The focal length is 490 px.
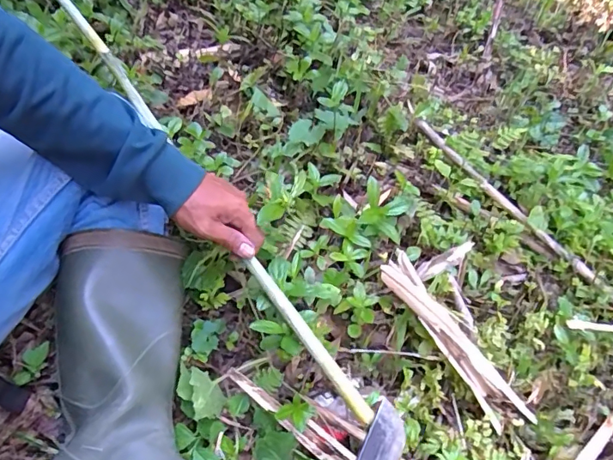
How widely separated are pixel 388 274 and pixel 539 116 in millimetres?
565

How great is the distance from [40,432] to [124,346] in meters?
0.148

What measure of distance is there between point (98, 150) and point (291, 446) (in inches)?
13.76

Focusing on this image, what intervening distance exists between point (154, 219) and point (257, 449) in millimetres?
281

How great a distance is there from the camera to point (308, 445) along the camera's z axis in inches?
20.49

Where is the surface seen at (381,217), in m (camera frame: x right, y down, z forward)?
(0.097, -0.016, 0.641)

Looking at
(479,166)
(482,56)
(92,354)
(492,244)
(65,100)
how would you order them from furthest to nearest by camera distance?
(482,56), (479,166), (492,244), (92,354), (65,100)

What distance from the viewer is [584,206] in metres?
0.701

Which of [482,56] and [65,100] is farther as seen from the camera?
[482,56]

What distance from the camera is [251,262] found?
526mm

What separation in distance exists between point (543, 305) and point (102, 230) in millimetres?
541

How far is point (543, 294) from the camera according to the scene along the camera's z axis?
24.91 inches

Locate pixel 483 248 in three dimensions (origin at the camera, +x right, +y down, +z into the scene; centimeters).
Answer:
(24.0, 2.5, 66.8)

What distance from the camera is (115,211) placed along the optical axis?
55.0 centimetres

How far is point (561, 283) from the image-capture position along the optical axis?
0.657 m

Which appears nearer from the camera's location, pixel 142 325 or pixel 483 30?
pixel 142 325

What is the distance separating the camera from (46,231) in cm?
51.8

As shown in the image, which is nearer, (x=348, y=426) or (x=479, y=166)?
(x=348, y=426)

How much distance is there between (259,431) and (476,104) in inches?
28.59

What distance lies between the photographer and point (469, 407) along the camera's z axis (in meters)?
0.557

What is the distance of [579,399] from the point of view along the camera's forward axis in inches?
21.74

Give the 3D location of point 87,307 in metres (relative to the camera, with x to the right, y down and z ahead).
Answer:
(-0.235, 0.083, 0.529)

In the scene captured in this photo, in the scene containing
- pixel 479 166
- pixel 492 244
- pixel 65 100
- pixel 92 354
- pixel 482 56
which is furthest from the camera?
pixel 482 56
